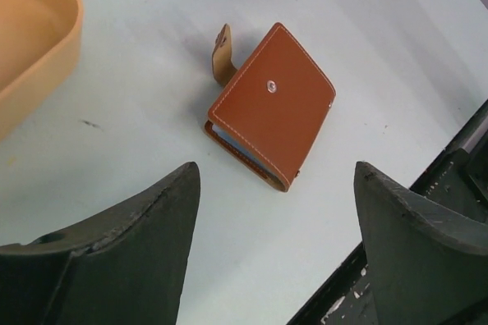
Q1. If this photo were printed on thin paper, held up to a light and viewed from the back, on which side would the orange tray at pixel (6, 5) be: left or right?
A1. Right.

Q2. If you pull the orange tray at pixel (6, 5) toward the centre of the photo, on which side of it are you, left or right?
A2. Right.

